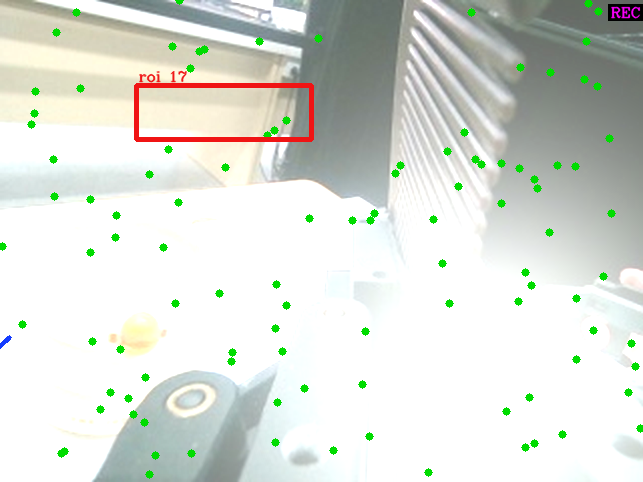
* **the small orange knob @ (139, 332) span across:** 2.2 centimetres
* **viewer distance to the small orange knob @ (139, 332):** 20.7 centimetres
